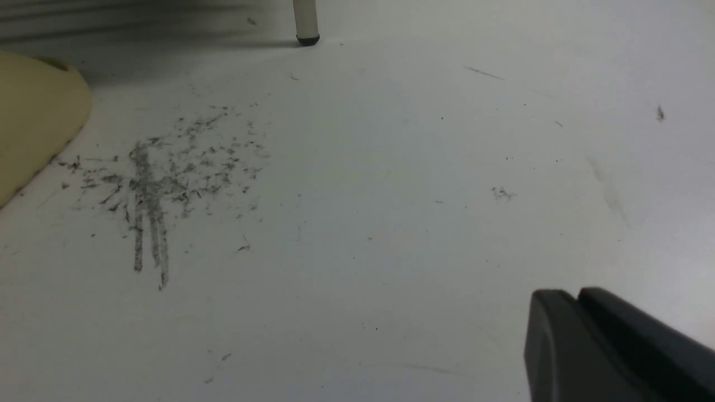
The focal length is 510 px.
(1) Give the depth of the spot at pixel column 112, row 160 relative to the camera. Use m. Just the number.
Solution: 0.373
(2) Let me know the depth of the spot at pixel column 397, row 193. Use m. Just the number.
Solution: 0.330
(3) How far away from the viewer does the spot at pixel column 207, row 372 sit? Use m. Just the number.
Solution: 0.246
